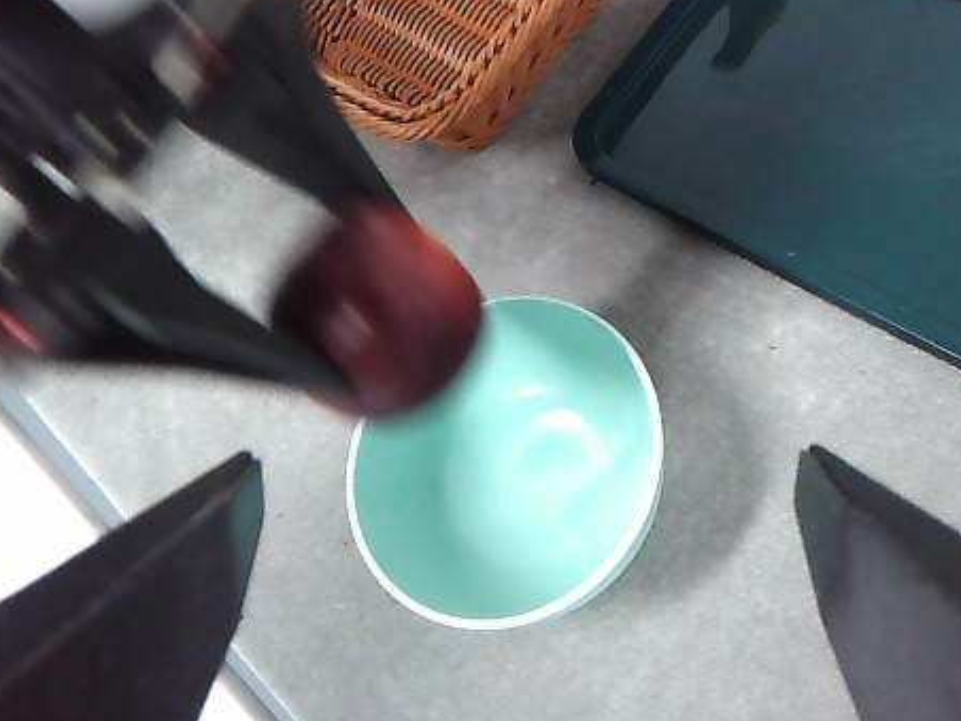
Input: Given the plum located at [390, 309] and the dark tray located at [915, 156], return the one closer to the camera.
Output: Pretty sure it's the plum.
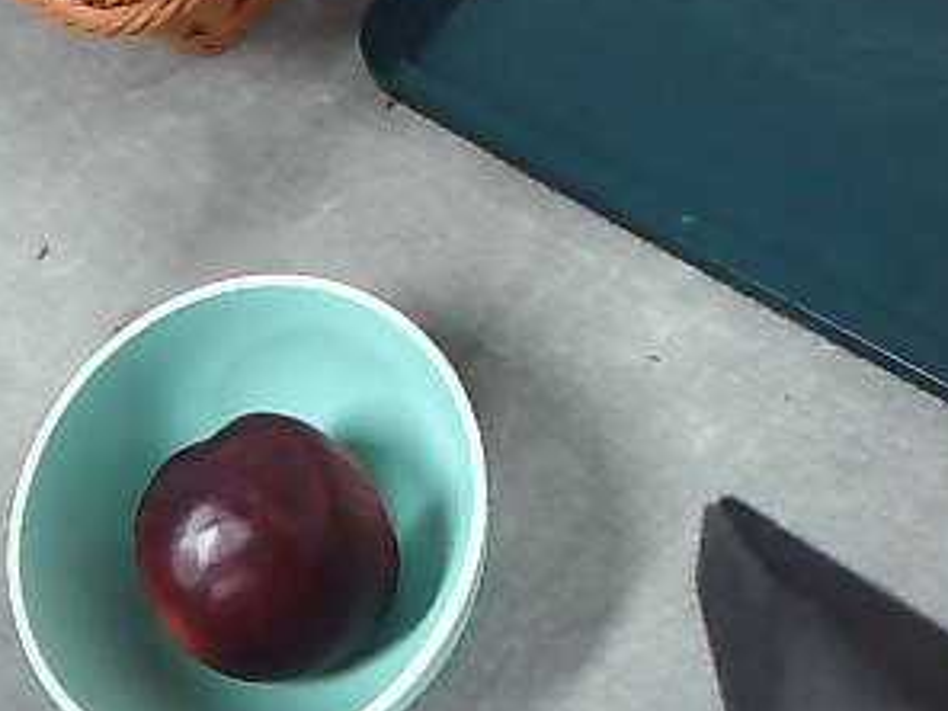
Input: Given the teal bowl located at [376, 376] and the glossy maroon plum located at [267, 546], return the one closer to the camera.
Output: Pretty sure it's the glossy maroon plum.
